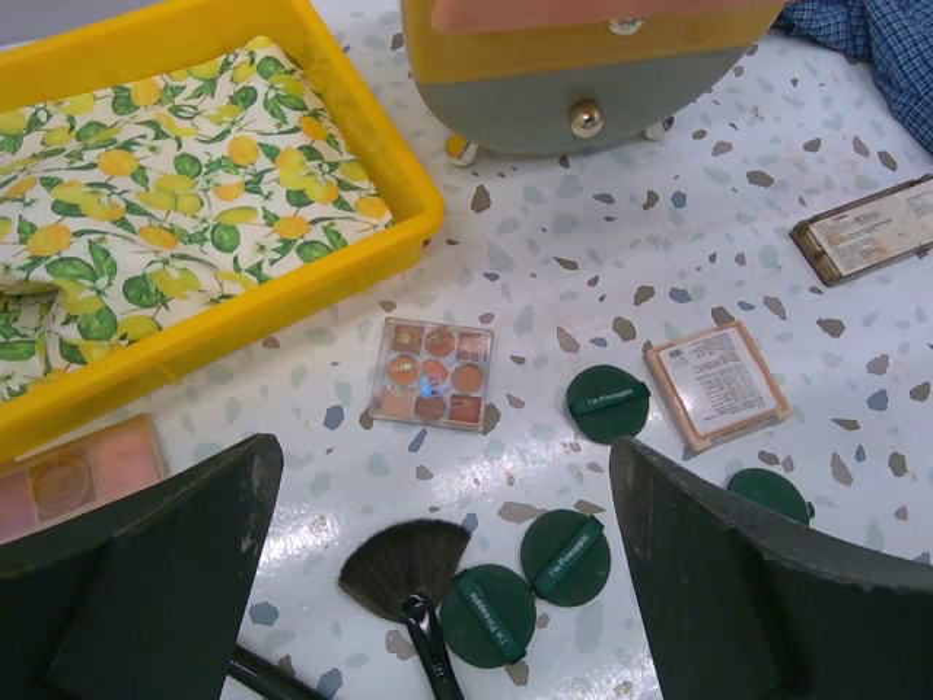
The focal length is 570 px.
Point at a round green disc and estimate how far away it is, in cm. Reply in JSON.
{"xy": [556, 528], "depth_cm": 32.7}
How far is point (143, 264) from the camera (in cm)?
31.4
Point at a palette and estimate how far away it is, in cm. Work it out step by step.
Pixel: (432, 371)
Edges: (378, 367), (487, 381)
Span in the image = √((487 − 378)² + (381 − 367)²) = 110 px
Real span ≈ 6.9 cm
Distance = focal length × real span ÷ span in the image = 570 × 6.9 ÷ 110 = 35.8 cm
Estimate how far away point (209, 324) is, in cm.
30.3
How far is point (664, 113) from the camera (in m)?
0.401
